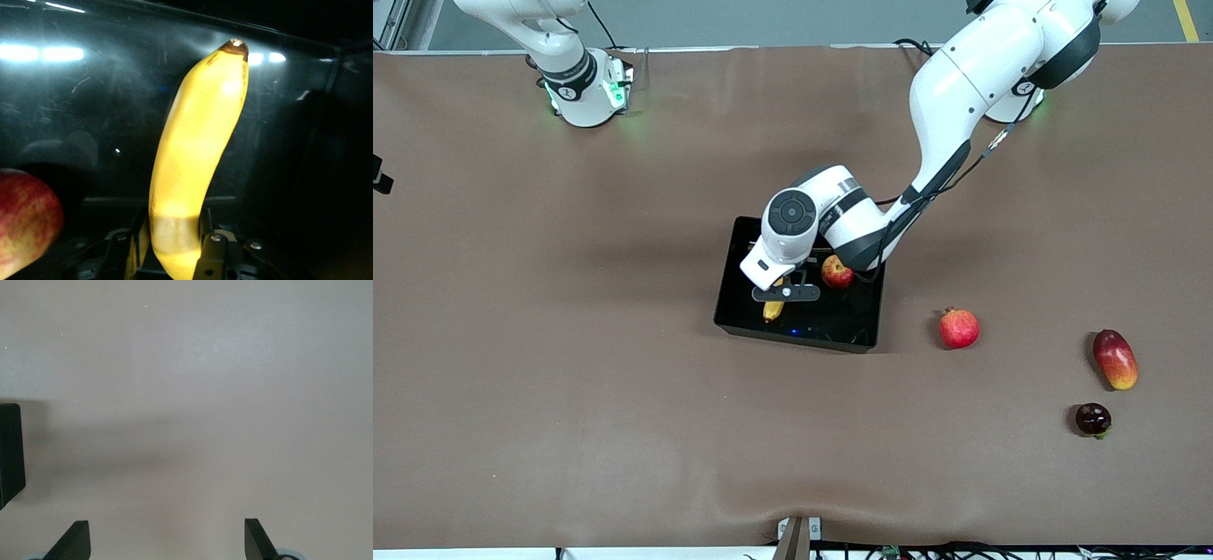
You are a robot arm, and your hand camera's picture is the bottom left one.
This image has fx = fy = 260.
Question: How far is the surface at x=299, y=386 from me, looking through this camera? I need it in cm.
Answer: I'd estimate 62.5 centimetres.

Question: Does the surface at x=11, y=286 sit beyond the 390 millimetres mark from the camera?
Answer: yes

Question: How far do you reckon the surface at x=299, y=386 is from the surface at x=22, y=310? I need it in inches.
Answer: About 26.3 inches.

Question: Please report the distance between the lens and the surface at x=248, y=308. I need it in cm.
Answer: I'd say 59.8 centimetres.

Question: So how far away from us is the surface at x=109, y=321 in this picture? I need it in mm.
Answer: Its depth is about 607 millimetres.

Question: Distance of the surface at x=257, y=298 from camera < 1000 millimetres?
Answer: yes

